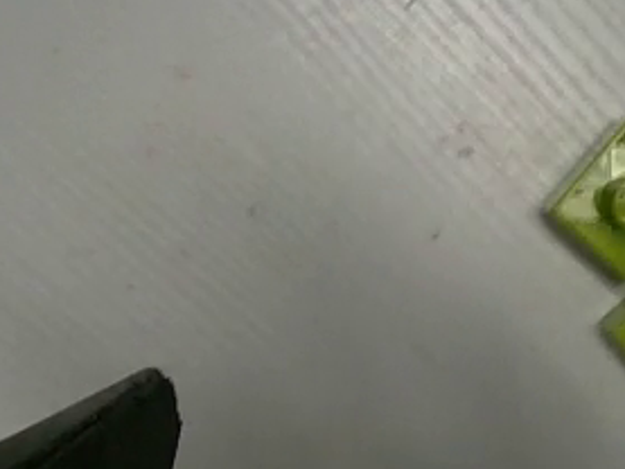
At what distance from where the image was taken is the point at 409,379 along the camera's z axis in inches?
9.28

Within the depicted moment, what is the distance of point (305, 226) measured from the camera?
9.34 inches

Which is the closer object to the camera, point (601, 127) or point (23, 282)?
point (601, 127)

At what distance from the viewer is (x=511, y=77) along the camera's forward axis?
227mm

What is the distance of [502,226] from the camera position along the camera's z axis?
0.754 feet

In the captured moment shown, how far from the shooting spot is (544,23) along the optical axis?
0.226 m

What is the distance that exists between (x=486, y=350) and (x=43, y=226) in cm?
12.2

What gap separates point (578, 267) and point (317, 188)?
7.2cm

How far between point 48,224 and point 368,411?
9.8 cm

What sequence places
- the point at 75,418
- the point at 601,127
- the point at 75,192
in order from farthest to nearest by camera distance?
the point at 75,192
the point at 601,127
the point at 75,418

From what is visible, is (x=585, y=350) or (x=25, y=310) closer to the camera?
(x=585, y=350)

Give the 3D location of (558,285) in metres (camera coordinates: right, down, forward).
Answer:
(0.065, 0.013, 0.229)

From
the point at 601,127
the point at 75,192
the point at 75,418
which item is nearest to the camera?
the point at 75,418

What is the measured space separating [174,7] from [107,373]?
0.321 feet

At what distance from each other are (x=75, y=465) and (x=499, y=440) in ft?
0.482

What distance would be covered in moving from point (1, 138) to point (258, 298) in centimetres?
7.9

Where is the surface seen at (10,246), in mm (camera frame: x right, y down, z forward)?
(-79, 4, 248)

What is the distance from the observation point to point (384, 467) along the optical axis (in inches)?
9.36

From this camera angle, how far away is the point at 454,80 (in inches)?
9.04

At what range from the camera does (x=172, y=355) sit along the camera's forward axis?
24.4 centimetres

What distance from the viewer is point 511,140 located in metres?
0.228

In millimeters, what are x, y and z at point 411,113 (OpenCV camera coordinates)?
(26, -31, 232)
